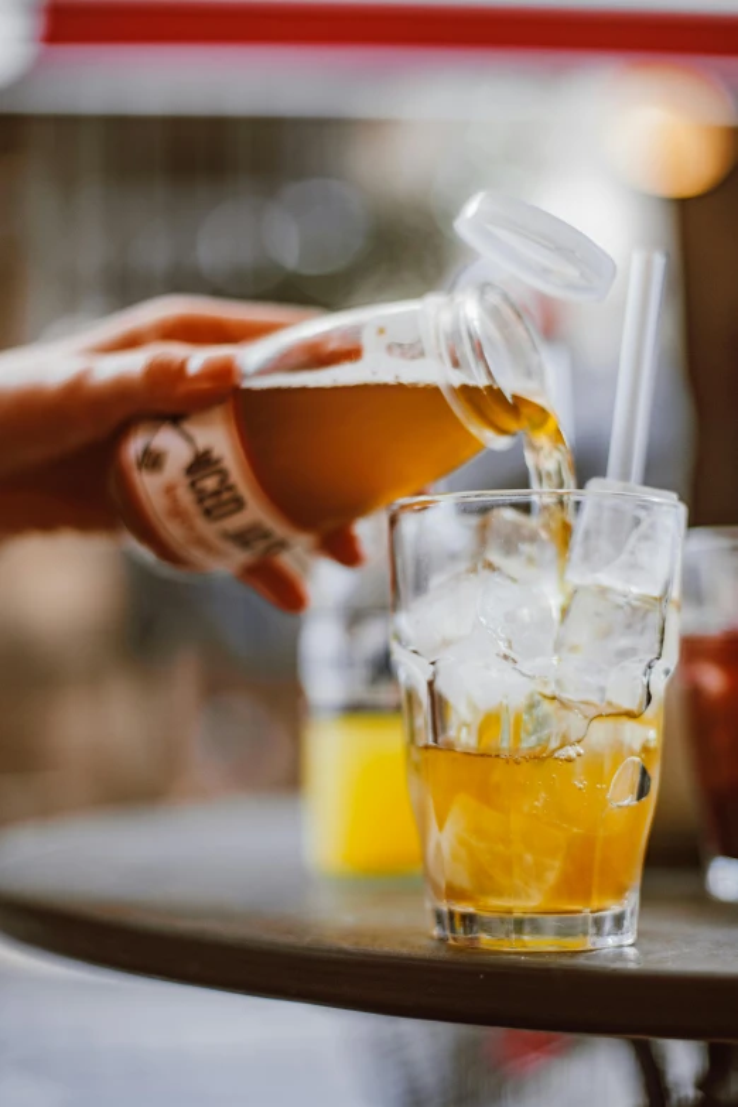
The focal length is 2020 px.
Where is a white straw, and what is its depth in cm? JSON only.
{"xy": [636, 366], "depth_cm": 55.4}
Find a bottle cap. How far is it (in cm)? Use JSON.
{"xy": [536, 246], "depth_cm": 52.4}
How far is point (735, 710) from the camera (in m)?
0.621
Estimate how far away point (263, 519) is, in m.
0.604
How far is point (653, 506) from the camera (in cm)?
51.3
